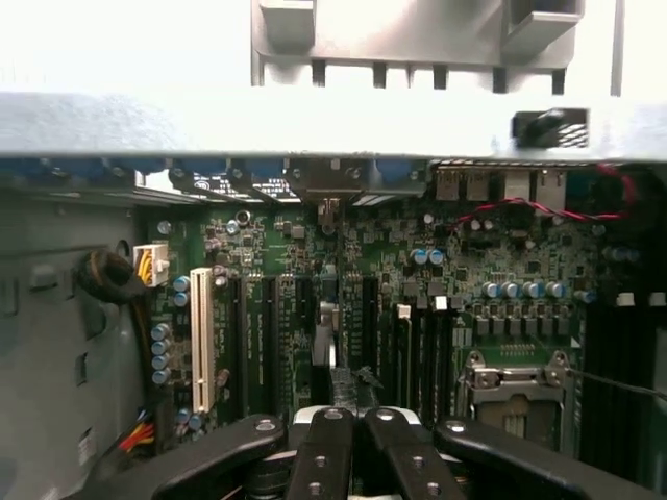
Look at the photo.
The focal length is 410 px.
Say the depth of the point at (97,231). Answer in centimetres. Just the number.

20.7

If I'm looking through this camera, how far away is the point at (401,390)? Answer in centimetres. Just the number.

25.7

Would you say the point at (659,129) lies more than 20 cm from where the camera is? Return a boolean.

false

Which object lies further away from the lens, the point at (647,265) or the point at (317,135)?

point at (647,265)

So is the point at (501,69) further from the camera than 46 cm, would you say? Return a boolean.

false

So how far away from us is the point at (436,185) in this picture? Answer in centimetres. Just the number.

23.9

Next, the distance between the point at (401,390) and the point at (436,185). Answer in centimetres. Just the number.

12.7

